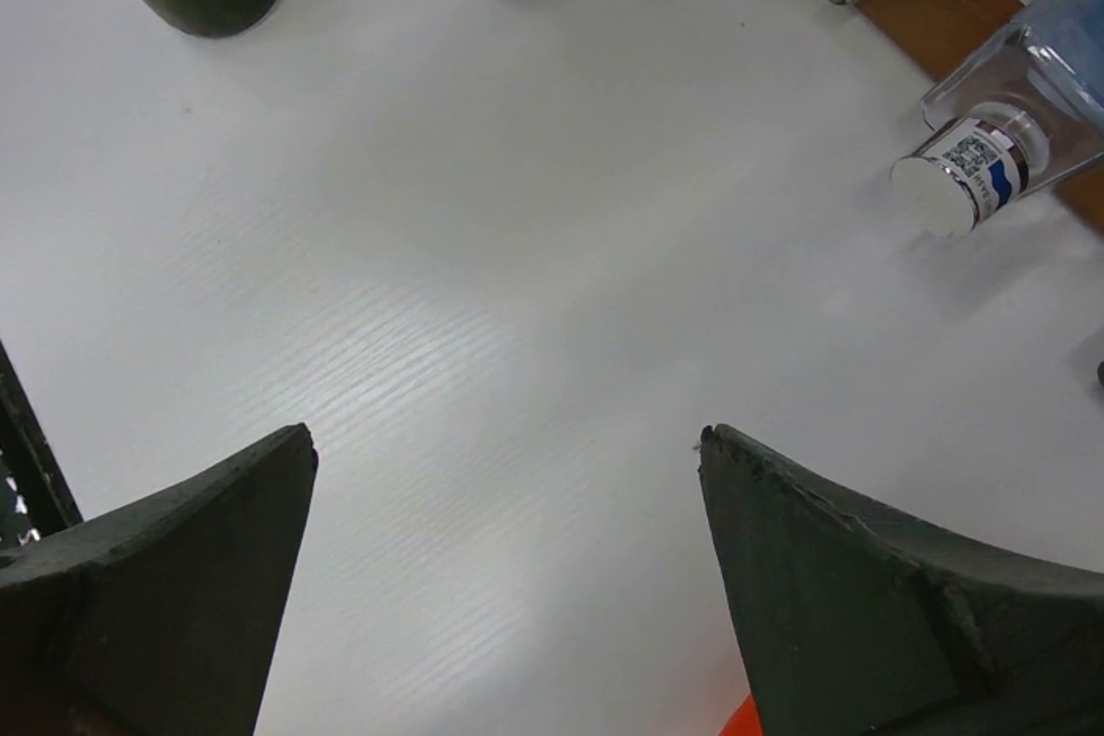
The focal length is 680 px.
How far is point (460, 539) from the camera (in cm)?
28.9
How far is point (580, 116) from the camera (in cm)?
31.5
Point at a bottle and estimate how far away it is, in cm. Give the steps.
Location: (1062, 93)
Opposite edges: (1007, 24), (1077, 168)
Span in the image = √((1077 − 1007)² + (168 − 24)²) = 160 px
Physical span ≈ 5.1 cm
Distance from the camera = focal length × physical span ÷ span in the image = 680 × 5.1 ÷ 160 = 21.7 cm
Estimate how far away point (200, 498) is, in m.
0.10
